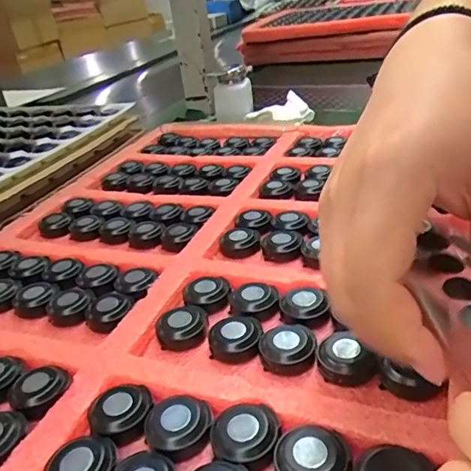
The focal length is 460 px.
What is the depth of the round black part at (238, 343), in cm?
26.0
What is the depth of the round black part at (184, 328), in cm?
27.5
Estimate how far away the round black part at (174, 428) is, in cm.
21.4
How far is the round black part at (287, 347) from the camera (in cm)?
24.8
